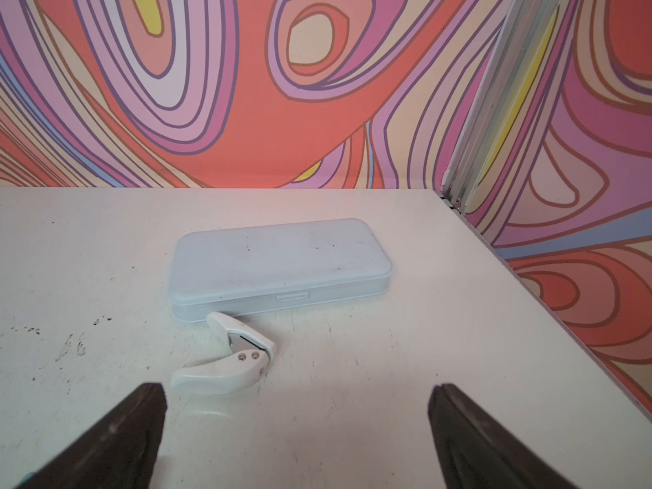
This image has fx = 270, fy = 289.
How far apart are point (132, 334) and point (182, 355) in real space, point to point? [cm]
Looks like 4.7 cm.
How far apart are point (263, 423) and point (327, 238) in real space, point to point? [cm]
Looks like 16.2 cm.
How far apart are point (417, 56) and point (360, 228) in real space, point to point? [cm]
Looks like 25.2 cm.
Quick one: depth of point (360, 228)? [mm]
It's 302 mm away.
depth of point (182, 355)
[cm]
I'd say 19.8 cm.
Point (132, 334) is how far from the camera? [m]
Roughly 0.205 m.
